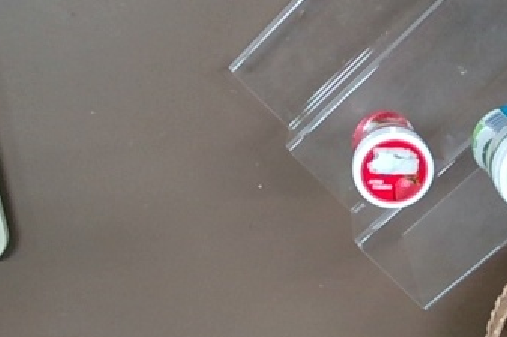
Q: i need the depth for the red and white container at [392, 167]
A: approximately 388 millimeters
